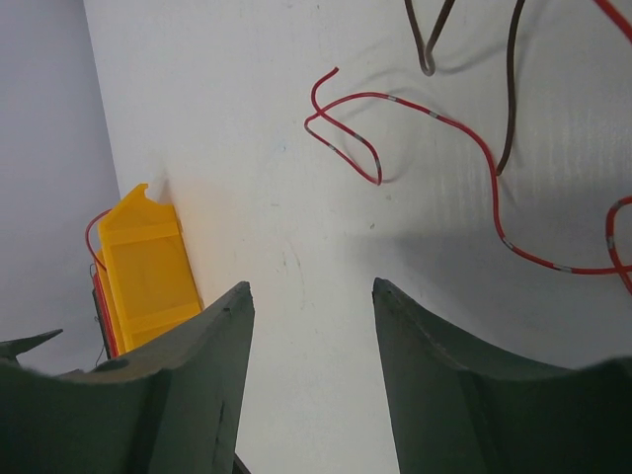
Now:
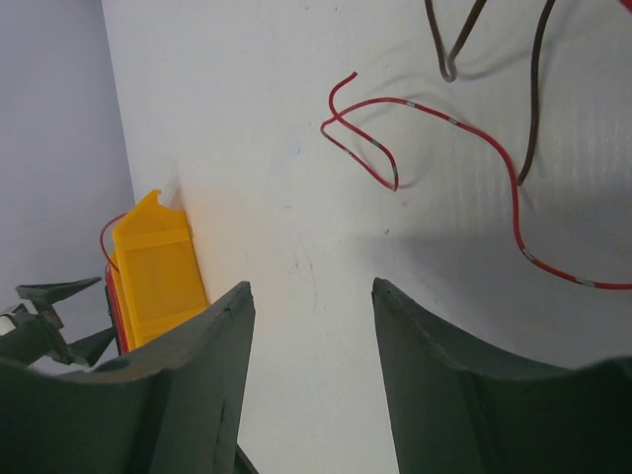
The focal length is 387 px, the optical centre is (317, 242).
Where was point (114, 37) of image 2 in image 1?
[96, 37]
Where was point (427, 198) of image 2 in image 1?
[410, 192]
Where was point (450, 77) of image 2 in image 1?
[429, 70]
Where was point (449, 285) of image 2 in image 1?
[434, 277]
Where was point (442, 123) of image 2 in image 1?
[423, 117]
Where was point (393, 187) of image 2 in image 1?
[377, 181]
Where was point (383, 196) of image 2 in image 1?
[367, 190]
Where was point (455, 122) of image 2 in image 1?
[436, 116]
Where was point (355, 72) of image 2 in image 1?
[337, 67]
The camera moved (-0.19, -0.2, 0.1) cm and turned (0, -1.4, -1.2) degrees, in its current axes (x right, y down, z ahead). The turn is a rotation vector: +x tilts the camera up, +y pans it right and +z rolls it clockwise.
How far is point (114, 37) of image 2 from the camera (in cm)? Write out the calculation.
Match in image 1: (96, 37)
Lens distortion: small
Without the rotation = (96, 37) rotated by (0, 1.4, 1.2) degrees = (113, 35)
Disparity in y = 35 - 37 = -2 px, too small to triangulate
Depth ~ 63.8 cm
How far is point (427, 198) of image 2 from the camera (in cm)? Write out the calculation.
Match in image 1: (410, 192)
Lens distortion: small
Without the rotation = (410, 192) rotated by (0, 1.4, 1.2) degrees = (421, 194)
Disparity in x = 421 - 427 = -6 px, too small to triangulate
Depth ~ 14.6 cm
